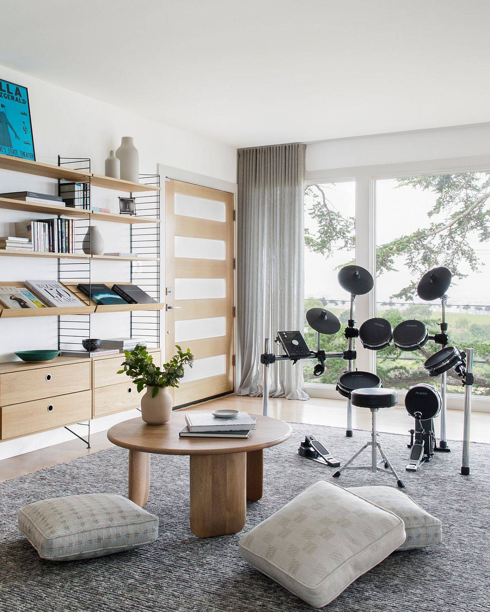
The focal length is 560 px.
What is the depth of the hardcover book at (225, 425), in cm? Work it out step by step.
Edges: (185, 422), (256, 422)
True size ≈ 35.0 cm
Apparent size = 256 - 185 = 71 px
Distance from the camera = focal length × true size / apparent size = 560 × 35.0 / 71 = 276.1 cm
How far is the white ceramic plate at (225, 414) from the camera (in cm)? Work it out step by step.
Edges: (212, 413), (238, 413)
True size ≈ 13.9 cm
Apparent size = 238 - 212 = 26 px
Distance from the camera = focal length × true size / apparent size = 560 × 13.9 / 26 = 299.4 cm
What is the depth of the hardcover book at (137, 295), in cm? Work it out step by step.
Edges: (111, 287), (157, 302)
True size ≈ 39.3 cm
Apparent size = √((157 - 111)² + (302 - 287)²) = 48 px
Distance from the camera = focal length × true size / apparent size = 560 × 39.3 / 48 = 458.5 cm
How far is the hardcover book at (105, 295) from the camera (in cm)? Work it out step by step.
Edges: (77, 286), (127, 302)
True size ≈ 41.0 cm
Apparent size = √((127 - 77)² + (302 - 286)²) = 52 px
Distance from the camera = focal length × true size / apparent size = 560 × 41.0 / 52 = 441.5 cm
